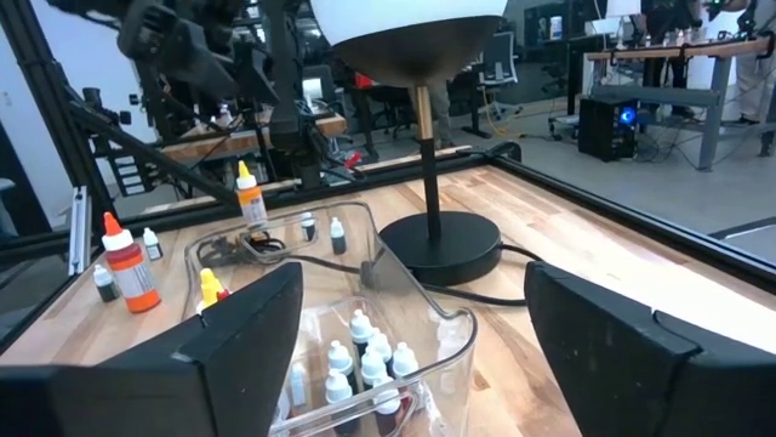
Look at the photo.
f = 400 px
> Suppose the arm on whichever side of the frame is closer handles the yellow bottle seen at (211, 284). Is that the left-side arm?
Yes
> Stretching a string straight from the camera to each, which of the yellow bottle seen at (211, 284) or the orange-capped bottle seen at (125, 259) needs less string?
The yellow bottle
